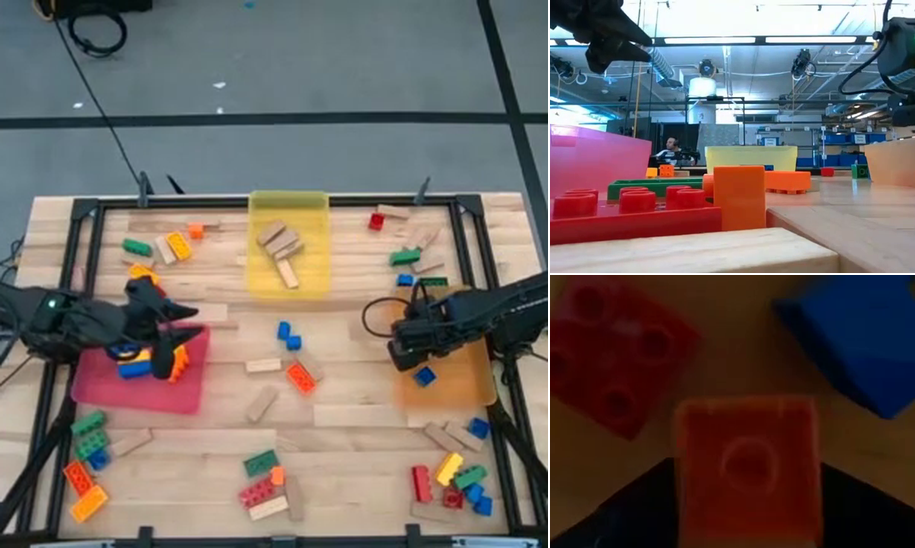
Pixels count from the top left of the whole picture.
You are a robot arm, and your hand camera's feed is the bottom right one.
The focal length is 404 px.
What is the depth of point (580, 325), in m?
0.094
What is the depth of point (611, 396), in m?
0.095
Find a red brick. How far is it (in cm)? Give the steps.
Position in the image: (607, 347)
Edges: (574, 408), (645, 293)
Size in the image = sqrt((645 - 574)**2 + (408 - 293)**2) = 135 px
Physical size ~ 3.2 cm
Depth = focal length * physical size / size in the image = 404 * 3.2 / 135 = 9.6 cm
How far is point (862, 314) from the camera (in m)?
0.084
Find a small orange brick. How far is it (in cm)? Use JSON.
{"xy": [747, 467], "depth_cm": 7.9}
